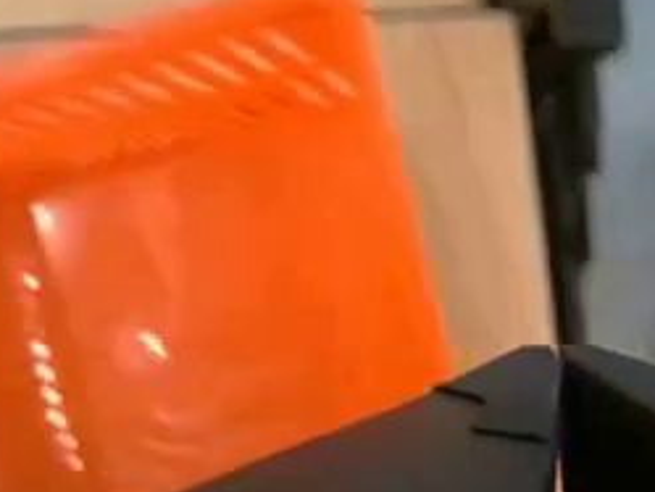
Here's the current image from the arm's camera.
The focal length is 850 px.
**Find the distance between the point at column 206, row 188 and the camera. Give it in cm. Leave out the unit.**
25.3

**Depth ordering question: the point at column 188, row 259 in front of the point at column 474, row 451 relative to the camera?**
no

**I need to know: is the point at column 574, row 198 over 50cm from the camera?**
no

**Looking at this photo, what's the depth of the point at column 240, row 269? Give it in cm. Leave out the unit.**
25.3

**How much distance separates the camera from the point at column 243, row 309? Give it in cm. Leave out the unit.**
25.3

